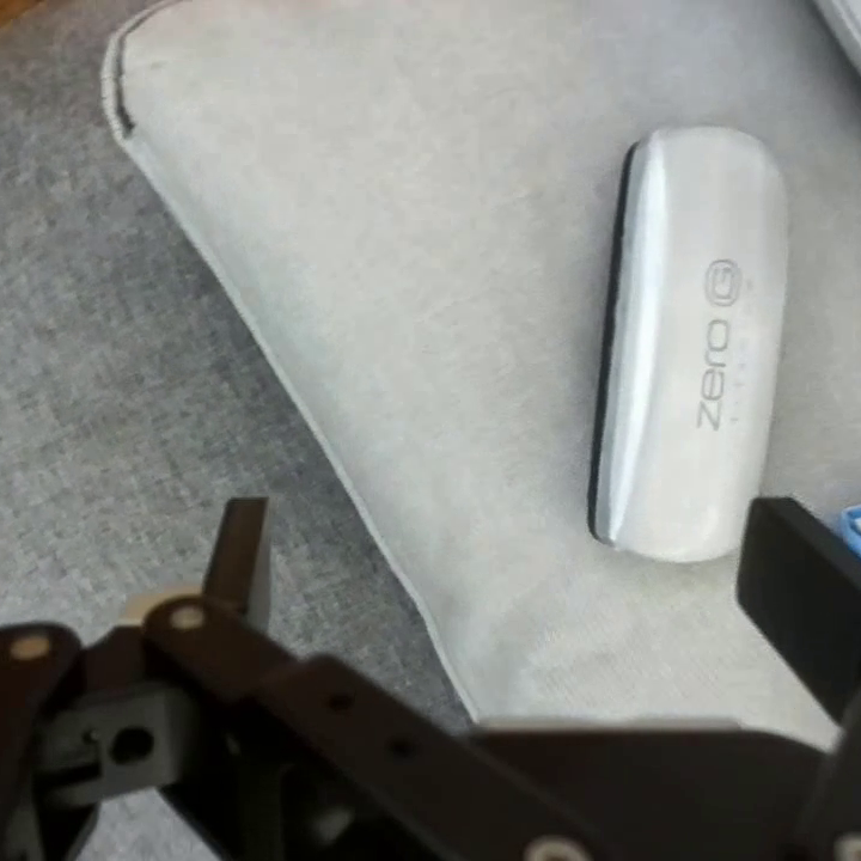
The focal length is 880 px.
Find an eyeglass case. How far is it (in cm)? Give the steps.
Location: (701, 348)
Opposite edges: (669, 561), (717, 127)
Size in the image = sqrt((717 - 669)^2 + (561 - 127)^2) = 437 px
True size: about 16.0 cm
Depth = focal length * true size / size in the image = 880 * 16.0 / 437 = 32.2 cm
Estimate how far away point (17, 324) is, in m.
0.516
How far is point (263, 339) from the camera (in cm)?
41.2
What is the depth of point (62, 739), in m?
0.106
